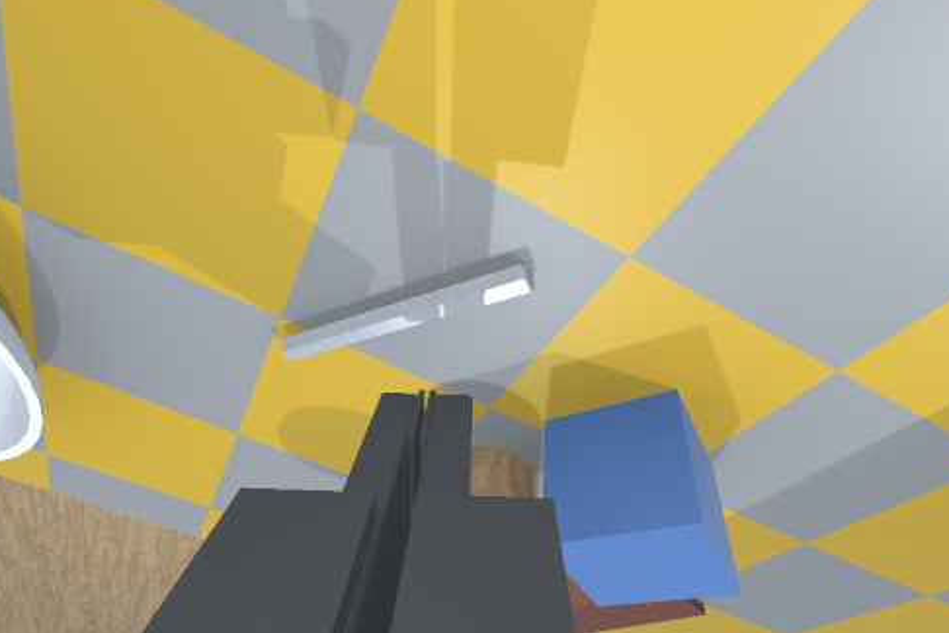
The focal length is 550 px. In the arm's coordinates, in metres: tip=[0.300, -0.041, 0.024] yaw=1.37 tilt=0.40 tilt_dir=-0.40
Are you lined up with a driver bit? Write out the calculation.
Driver bit: pixel (412, 311)
Where the gripper would land: (450, 334)
Error right in the picture ≈ -0.007 m
Error up in the picture ≈ 0.012 m
Picture right, in the arm's axes = (cos(yaw), sin(yaw)) = (cos(1.37), sin(1.37)) = (0.199, 0.980)
Picture up, in the arm's axes = (-sin(yaw), cos(yaw)) = (-0.980, 0.199)
Move = error right · picture right + error up · picture up = -0.007 · (0.199, 0.980) + 0.012 · (-0.980, 0.199) = (-0.013, -0.004) m
Target = tip + move = (0.300, -0.041) + (-0.013, -0.004) = (0.287, -0.045) m
Length of the move = √((-0.013)² + (-0.004)²) = 0.014 m
Lined up (within 0.02 m)? 0.014 < 0.02, so yes
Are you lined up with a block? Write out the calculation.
Block: pixel (637, 503)
Where the gripper would land: (450, 334)
Error right in the picture ≈ 0.044 m
Error up in the picture ≈ -0.017 m
Picture right, in the arm's axes = (cos(yaw), sin(yaw)) = (cos(1.37), sin(1.37)) = (0.199, 0.980)
Picture up, in the arm's axes = (-sin(yaw), cos(yaw)) = (-0.980, 0.199)
Move = error right · picture right + error up · picture up = 0.044 · (0.199, 0.980) + (-0.017) · (-0.980, 0.199) = (0.025, 0.040) m
Target = tip + move = (0.300, -0.041) + (0.025, 0.040) = (0.325, -0.001) m
Length of the move = √(0.025² + 0.040²) = 0.047 m
Lined up (within 0.02 m)? 0.047 ≥ 0.02, so no
